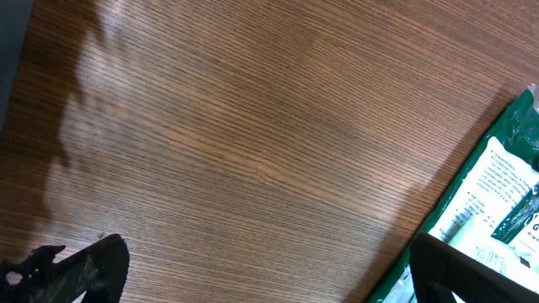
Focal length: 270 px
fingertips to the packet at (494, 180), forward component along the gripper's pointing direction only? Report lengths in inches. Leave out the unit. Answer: 3.8
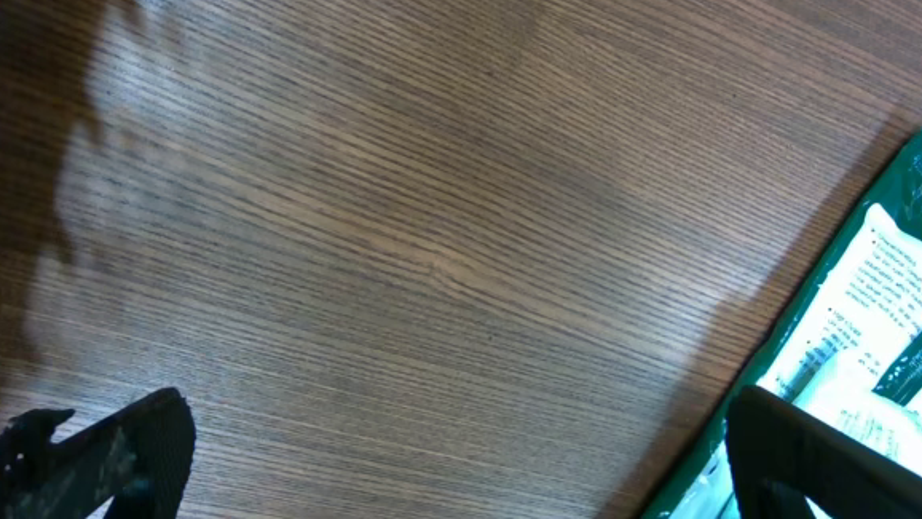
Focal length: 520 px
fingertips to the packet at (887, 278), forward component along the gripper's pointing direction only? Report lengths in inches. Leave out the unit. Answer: 4.0
